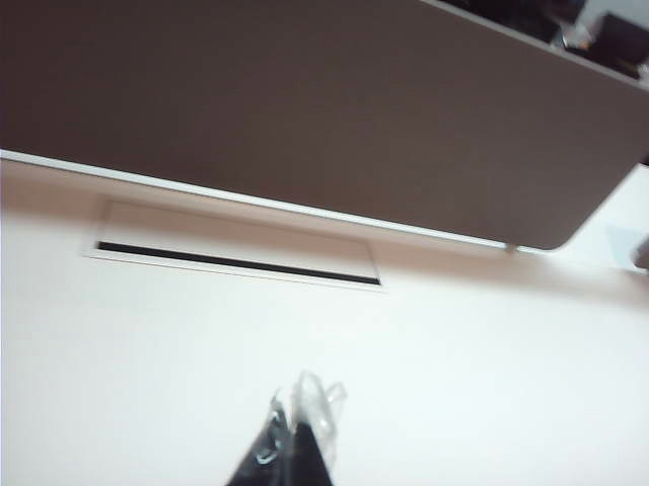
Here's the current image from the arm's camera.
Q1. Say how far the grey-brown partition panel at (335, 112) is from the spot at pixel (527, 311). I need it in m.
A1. 0.449 m

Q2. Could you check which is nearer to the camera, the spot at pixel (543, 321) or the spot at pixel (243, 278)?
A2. the spot at pixel (243, 278)

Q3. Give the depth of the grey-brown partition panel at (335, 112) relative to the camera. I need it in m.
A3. 0.609 m

